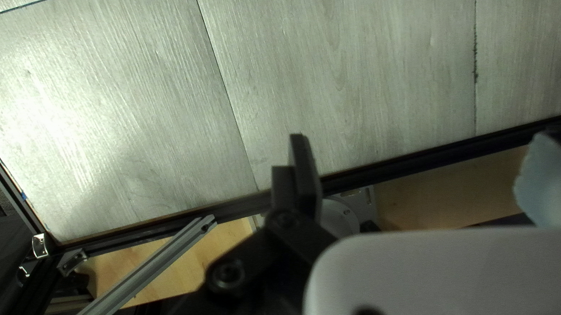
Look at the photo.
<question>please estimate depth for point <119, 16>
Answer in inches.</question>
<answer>15.6 inches</answer>
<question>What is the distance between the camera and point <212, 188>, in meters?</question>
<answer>0.515 meters</answer>
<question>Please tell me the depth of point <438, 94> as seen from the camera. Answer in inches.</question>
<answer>19.0 inches</answer>
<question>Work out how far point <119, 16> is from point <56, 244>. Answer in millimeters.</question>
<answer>344 millimeters</answer>
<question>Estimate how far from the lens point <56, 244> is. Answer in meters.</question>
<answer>0.529 meters</answer>
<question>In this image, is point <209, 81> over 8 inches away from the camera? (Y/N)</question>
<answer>Y</answer>
